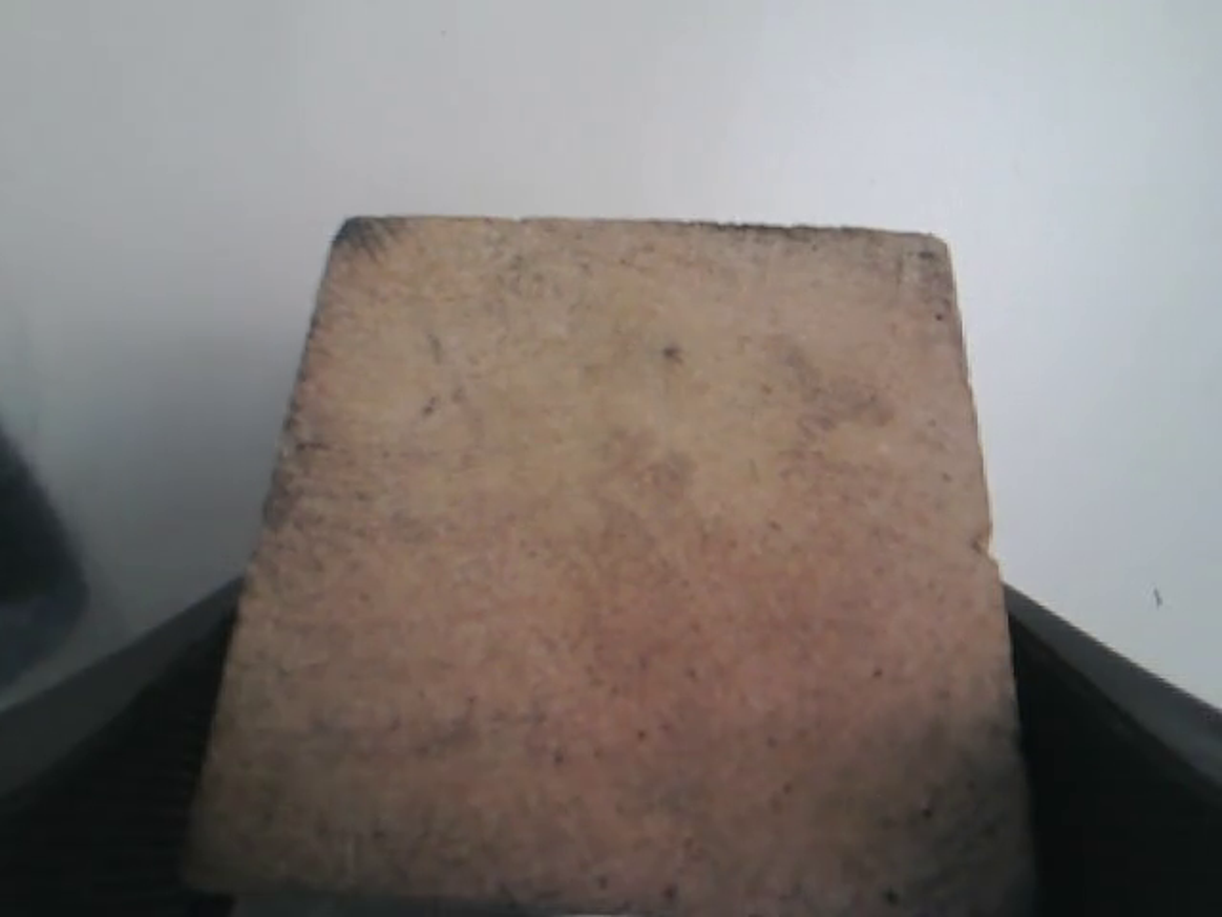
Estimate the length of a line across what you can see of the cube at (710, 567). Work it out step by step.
True size ≈ 7.7 cm
Edge pixels: (251, 567), (997, 567)
Size in pixels = 997 − 251 = 746 px
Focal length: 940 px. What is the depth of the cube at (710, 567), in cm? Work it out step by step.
Depth = focal length × true size ÷ size in pixels = 940 × 7.7 ÷ 746 = 9.7 cm
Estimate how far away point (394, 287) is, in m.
0.113
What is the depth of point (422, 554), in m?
0.098
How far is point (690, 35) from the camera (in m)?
0.213
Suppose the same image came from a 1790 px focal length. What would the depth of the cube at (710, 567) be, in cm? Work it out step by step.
Depth = focal length × true size ÷ size in pixels = 1790 × 7.7 ÷ 746 = 18.5 cm
